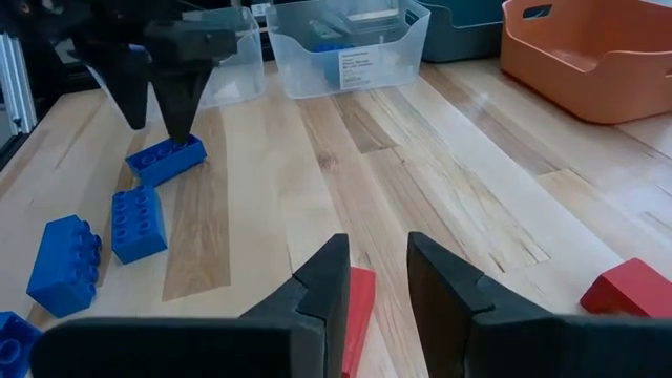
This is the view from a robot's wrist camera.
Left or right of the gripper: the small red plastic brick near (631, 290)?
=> Easy: right.
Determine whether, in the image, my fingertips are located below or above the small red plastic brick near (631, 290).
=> In the image, the fingertips are above the small red plastic brick near (631, 290).
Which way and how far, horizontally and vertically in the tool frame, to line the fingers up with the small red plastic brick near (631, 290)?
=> Shift 14.5 cm right and 5.8 cm down.
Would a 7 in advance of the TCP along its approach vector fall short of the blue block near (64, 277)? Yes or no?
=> No.
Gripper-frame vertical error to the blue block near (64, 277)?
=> Move 6.8 cm down.
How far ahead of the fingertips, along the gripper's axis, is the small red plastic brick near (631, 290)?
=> Approx. 5.7 cm.
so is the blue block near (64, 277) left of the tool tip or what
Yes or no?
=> Yes.
